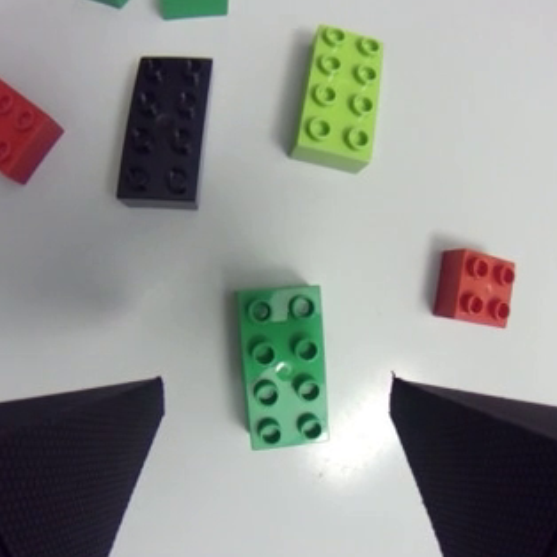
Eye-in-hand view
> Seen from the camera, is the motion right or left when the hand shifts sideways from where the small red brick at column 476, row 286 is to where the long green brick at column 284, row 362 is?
Left
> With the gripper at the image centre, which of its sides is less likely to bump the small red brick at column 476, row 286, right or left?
Left
